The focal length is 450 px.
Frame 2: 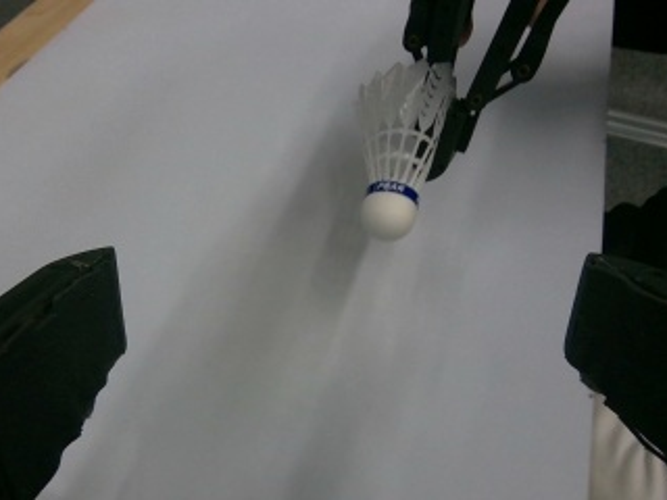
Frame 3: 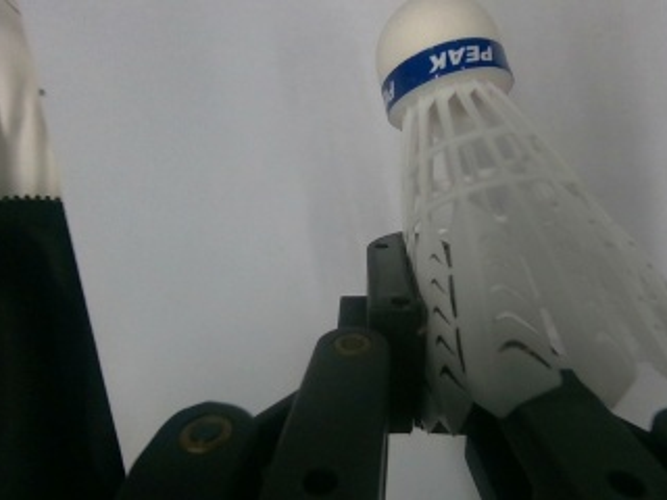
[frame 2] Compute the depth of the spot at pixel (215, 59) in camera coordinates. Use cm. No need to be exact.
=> I'd say 40 centimetres.
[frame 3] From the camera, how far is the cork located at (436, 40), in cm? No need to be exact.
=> I'd estimate 7 centimetres.
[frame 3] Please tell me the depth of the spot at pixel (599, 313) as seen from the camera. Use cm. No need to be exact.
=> I'd say 6 centimetres.
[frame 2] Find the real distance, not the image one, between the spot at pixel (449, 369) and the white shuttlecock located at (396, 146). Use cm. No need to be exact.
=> I get 13 centimetres.
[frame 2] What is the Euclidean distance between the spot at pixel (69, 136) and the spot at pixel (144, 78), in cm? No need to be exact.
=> It's about 8 centimetres.
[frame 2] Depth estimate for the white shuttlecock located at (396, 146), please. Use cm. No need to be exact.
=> It's 22 centimetres away.
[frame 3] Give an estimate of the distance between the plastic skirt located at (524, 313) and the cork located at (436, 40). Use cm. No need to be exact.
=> Just about 4 centimetres.
